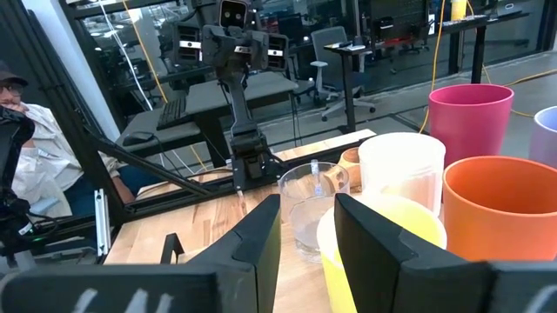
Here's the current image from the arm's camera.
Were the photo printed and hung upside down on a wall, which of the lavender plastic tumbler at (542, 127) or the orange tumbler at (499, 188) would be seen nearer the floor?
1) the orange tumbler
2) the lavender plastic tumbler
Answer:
2
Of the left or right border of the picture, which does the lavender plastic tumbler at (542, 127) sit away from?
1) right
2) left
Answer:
2
